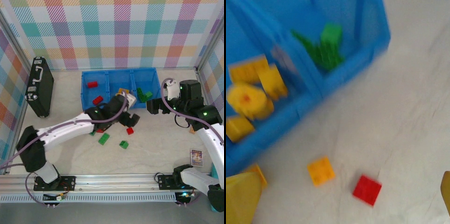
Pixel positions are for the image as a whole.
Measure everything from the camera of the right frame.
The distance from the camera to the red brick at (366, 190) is 247 millimeters.
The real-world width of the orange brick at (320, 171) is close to 33 millimeters.
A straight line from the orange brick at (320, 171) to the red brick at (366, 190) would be 69 millimeters long.
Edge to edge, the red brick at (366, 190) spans 31 millimeters.
